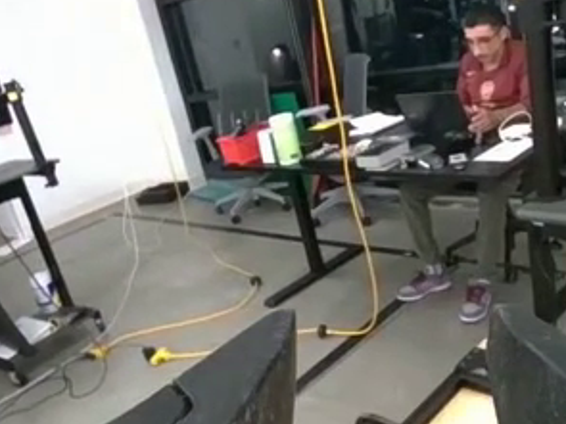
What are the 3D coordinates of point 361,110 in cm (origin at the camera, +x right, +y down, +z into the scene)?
(46.5, -58.9, 360.5)

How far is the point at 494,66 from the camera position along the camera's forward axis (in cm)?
258.6

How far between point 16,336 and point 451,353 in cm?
220.4

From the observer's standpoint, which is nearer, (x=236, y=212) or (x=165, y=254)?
(x=165, y=254)

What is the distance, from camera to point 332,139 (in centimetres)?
298.2

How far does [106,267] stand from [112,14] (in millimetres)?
2145

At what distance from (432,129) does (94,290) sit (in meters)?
2.618

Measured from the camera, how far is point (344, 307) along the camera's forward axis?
3.311m

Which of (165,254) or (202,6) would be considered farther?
(202,6)

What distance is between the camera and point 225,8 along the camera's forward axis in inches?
203.61

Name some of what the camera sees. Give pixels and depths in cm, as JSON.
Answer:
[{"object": "person", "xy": [492, 81], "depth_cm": 257.4}]

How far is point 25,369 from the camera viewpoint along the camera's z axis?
10.956 feet

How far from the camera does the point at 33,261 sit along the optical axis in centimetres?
401.9

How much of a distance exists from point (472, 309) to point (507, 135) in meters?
0.880

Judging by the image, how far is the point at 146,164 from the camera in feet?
18.516

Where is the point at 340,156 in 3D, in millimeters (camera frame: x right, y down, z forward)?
(264, -248, 2787)

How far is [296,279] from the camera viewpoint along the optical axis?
379.7 centimetres
